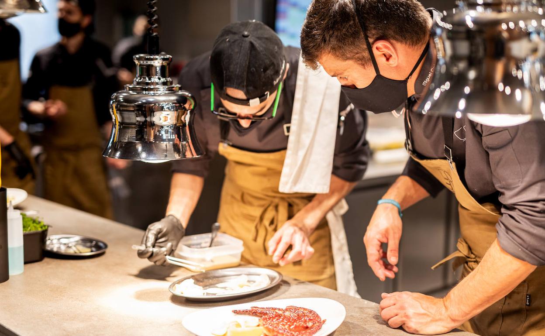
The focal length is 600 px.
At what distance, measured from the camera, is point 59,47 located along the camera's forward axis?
4285 mm

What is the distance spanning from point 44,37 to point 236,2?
8.23 ft

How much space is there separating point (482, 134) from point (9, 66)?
126 inches

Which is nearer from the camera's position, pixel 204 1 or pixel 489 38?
pixel 489 38

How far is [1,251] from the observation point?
178 cm

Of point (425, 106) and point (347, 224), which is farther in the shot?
point (347, 224)

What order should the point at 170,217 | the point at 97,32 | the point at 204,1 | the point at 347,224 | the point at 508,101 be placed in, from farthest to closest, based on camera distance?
1. the point at 97,32
2. the point at 204,1
3. the point at 347,224
4. the point at 170,217
5. the point at 508,101

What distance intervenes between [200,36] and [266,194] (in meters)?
3.01

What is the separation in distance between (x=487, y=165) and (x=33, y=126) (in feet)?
13.2

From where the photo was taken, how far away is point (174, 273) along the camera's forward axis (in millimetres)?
1940

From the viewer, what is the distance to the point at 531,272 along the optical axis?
5.16 feet

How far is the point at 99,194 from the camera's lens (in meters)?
4.49

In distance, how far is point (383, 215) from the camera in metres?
1.87

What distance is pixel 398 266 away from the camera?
3.79 m

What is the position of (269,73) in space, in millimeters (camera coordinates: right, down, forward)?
(-9, -299, 1883)

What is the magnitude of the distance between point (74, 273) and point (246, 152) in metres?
0.76

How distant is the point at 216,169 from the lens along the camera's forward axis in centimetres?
418

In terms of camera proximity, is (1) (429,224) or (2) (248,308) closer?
(2) (248,308)

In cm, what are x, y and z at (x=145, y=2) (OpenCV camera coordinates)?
(-123, -160, 579)

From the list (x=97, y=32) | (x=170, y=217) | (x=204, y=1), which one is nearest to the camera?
(x=170, y=217)

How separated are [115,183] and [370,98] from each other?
4016 mm

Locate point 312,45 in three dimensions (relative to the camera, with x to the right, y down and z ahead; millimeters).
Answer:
(107, -332, 1623)

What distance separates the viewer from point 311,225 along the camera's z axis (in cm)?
221
